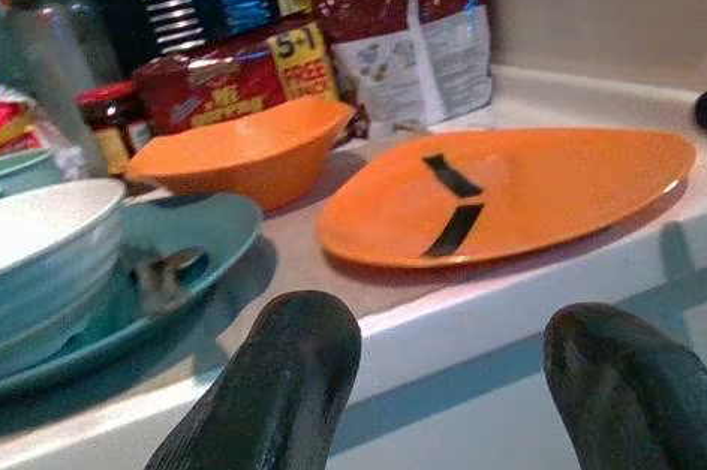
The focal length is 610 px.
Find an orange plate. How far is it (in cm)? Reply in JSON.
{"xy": [510, 193], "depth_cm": 38.9}
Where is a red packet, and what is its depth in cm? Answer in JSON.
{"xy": [223, 81], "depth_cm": 56.4}
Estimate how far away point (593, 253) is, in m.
0.309
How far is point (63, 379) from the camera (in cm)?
27.6
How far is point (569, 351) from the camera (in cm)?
9.8
